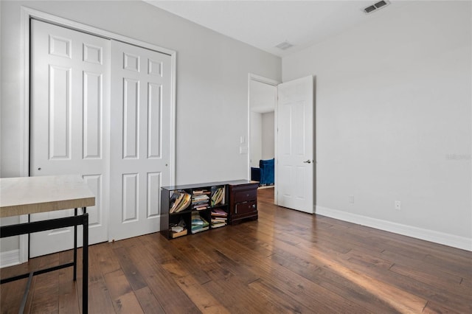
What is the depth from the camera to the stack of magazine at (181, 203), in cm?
288.3
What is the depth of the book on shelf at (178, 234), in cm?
283.3
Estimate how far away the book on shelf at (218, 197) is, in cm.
327.1
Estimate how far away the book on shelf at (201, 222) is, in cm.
306.8
